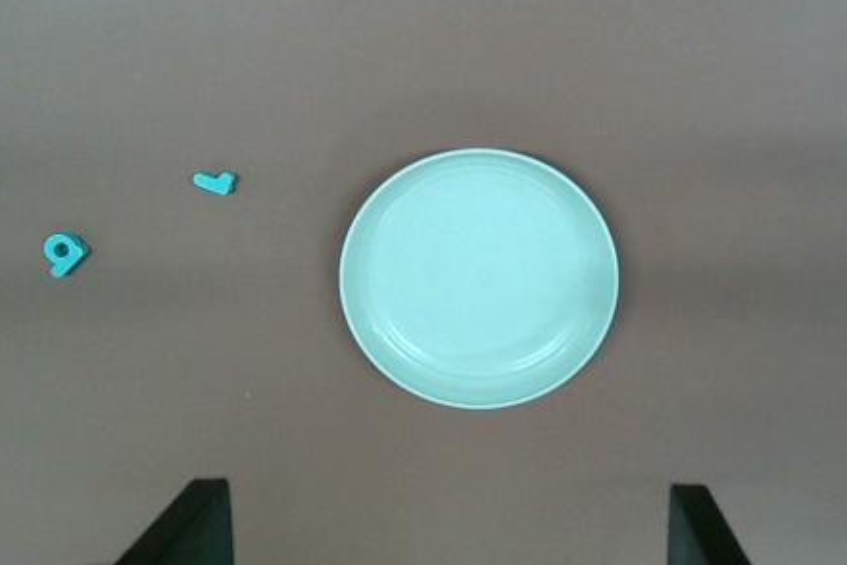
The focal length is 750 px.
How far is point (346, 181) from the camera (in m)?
0.529
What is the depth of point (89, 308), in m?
0.556
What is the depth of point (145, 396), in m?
0.579
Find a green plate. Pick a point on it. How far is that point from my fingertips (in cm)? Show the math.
Where the fingertips would meet: pixel (457, 500), depth ≈ 16.4 cm
Green plate: pixel (477, 277), depth ≈ 54.8 cm
Ahead = object depth - fingertip depth = 54.8 - 16.4 = 38.4 cm
Right of the fingertips ≈ -1.0 cm
Down from the fingertips ≈ -2.5 cm
Distance = √(ahead² + right² + down²) = √(38.4² + (-1.0)² + (-2.5)²) = 38.5 cm
